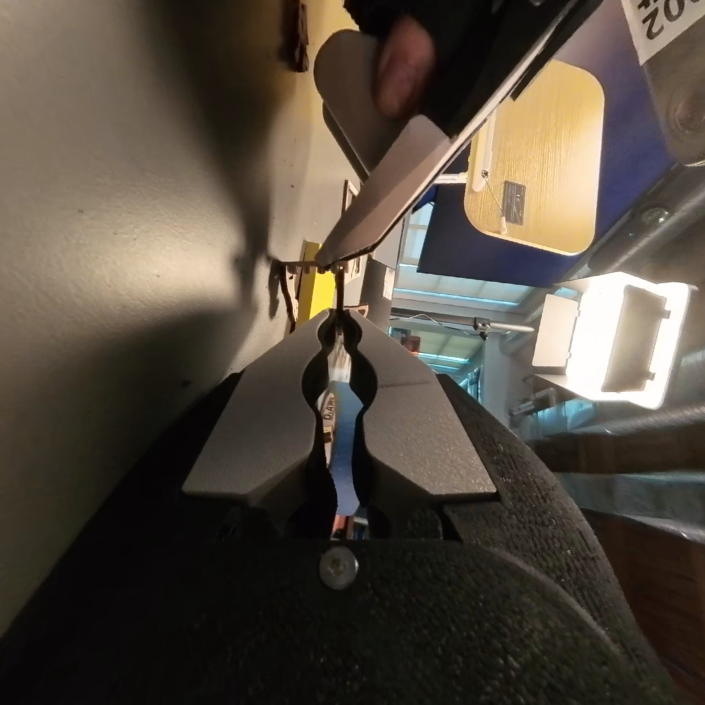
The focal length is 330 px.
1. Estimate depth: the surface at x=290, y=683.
About 4.1 cm.
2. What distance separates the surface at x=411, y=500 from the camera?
6.7 cm or so.
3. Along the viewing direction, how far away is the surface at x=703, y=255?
Approximately 269.4 cm.
